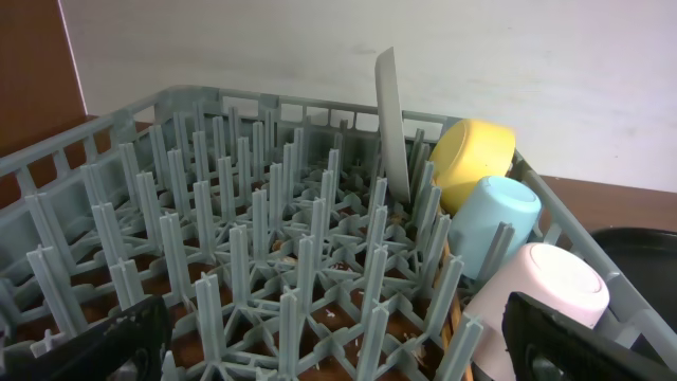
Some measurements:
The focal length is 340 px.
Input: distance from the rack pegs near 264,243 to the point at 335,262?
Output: Somewhere around 7.3 centimetres.
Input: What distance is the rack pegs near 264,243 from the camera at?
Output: 32.3 centimetres or so.
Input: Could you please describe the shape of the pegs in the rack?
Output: The pegs are straight, narrow posts.
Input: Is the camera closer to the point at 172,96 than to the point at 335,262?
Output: No.
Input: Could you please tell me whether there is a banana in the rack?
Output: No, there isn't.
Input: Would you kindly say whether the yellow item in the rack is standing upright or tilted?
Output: The yellow item is tilted.
